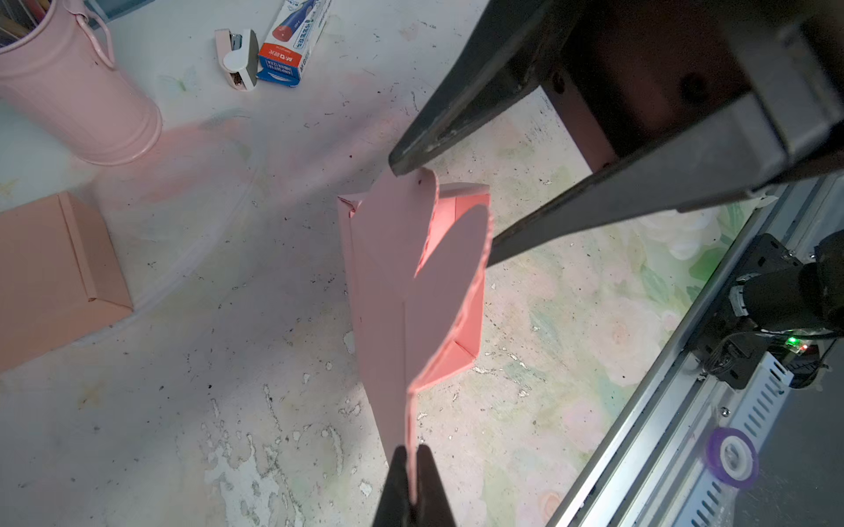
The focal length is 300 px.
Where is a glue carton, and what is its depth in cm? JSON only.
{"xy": [292, 41], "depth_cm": 36.1}
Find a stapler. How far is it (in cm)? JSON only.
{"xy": [238, 57], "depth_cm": 33.2}
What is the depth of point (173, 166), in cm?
32.3
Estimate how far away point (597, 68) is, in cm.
10.6
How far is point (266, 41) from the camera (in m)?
0.35
